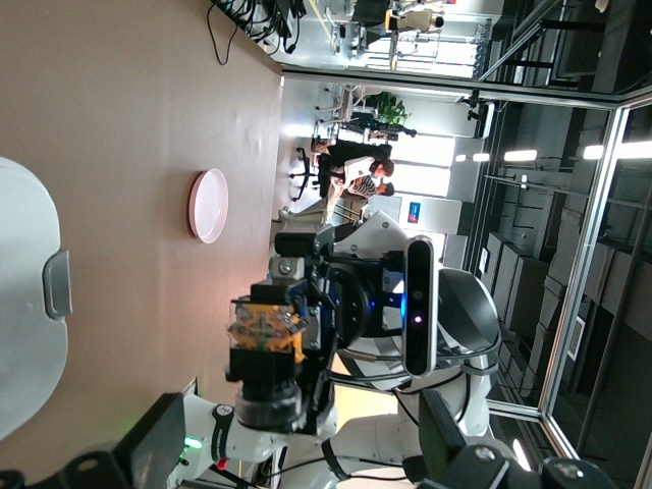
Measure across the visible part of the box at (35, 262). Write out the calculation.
True size ≈ 21.6 cm
Edges: (35, 177), (35, 414)
Apparent size = 414 − 177 = 237 px
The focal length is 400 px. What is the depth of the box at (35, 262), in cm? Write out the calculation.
Depth = focal length × true size ÷ apparent size = 400 × 21.6 ÷ 237 = 36.5 cm
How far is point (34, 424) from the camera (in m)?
0.549
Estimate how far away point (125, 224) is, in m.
0.689
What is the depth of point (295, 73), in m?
1.401
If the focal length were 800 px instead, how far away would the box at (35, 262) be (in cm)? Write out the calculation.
Depth = focal length × true size ÷ apparent size = 800 × 21.6 ÷ 237 = 72.9 cm
